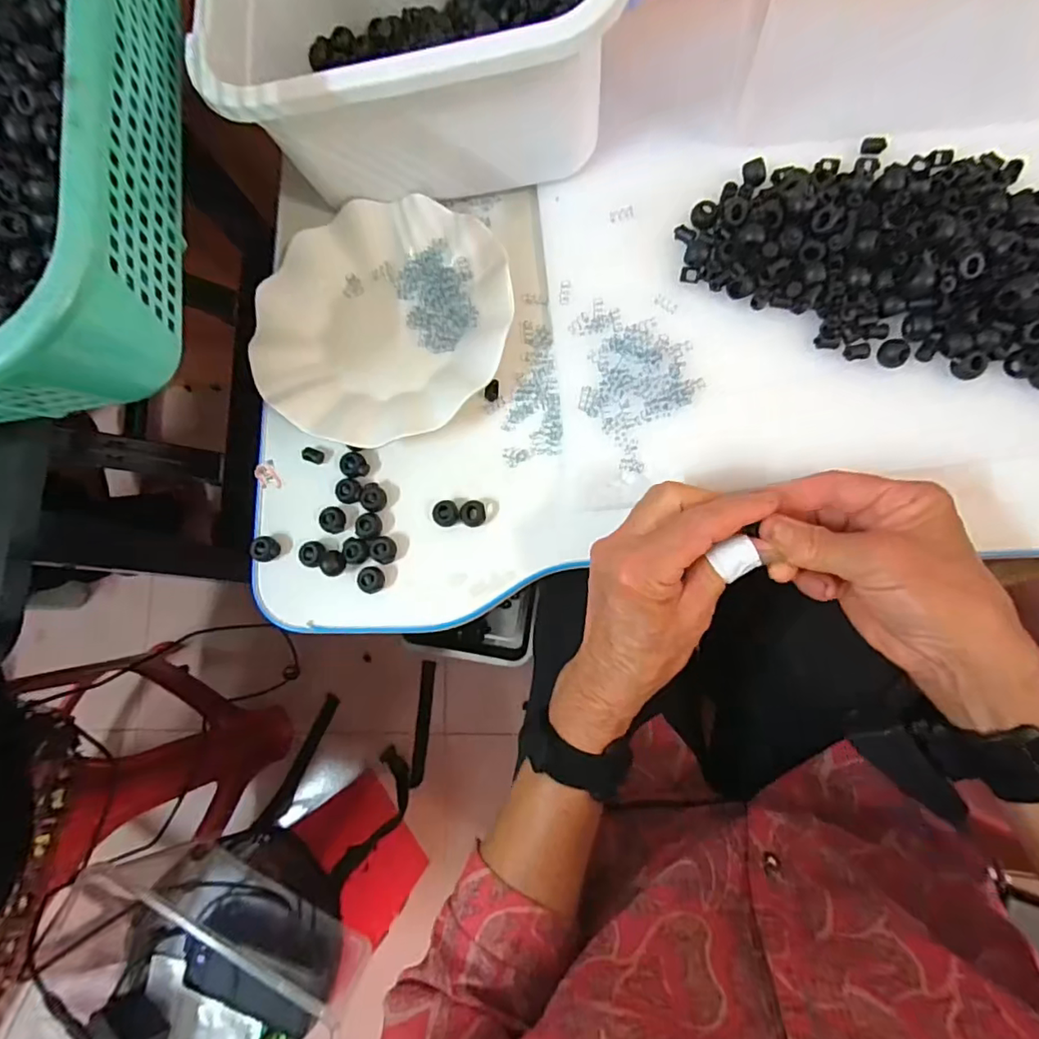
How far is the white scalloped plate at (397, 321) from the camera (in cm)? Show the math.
Edge pixels: (255, 321), (512, 321)
Actual size: about 17.9 cm
Size in pixels = 512 - 255 = 257 px
Focal length: about 550 px
Depth = focal length * actual size / size in pixels = 550 * 17.9 / 257 = 38.3 cm
